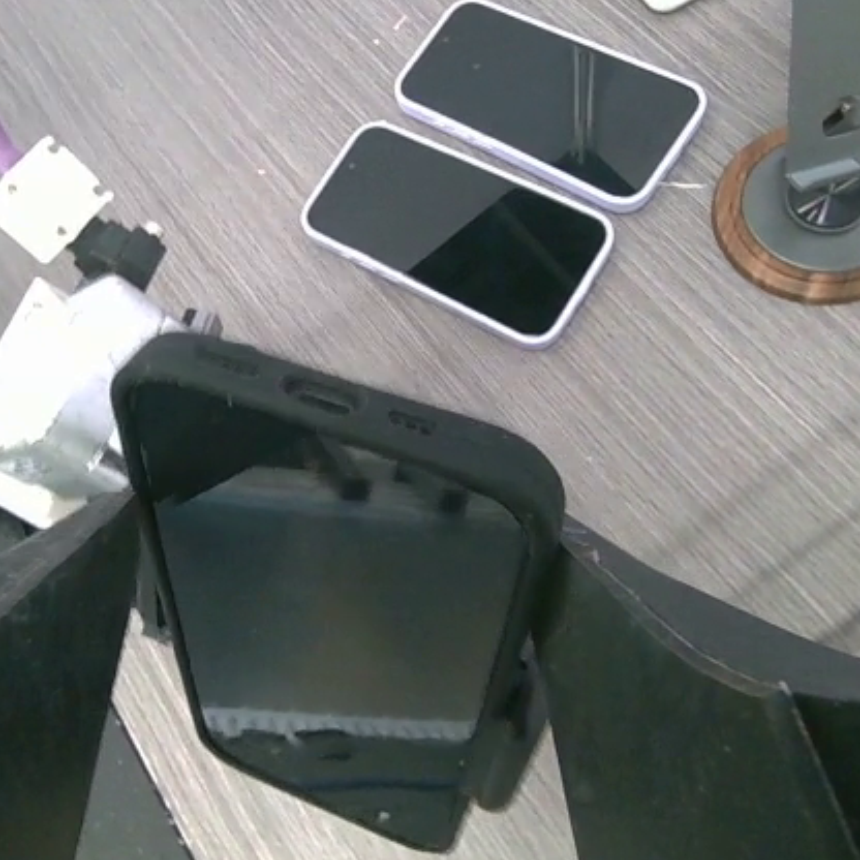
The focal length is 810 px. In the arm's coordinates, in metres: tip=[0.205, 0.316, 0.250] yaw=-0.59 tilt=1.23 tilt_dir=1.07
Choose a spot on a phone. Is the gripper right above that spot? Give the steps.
Phone: pixel (331, 592)
Spot straight below the gripper: (456, 637)
Gap right in the image ≈ 0.000 m
Gap up in the image ≈ -0.013 m, ignoring height (the point only appears above the landing spot because of the viewpoint)
Image right, in the arm's axes = (cos(yaw), sin(yaw)) = (cos(-0.59), sin(-0.59)) = (0.831, -0.556)
Image up, in the arm's axes = (-sin(yaw), cos(yaw)) = (0.556, 0.831)
Move = gap right × image right + gap up × image up = 0.000 × (0.831, -0.556) + (-0.013) × (0.556, 0.831) = (-0.007, -0.011) m
New position = tip + move = (0.205, 0.316) + (-0.007, -0.011) = (0.198, 0.305) m
Length of the move = √((-0.007)² + (-0.011)²) = 0.013 m
Lined up (within 0.02 m)? 0.013 < 0.02, so yes
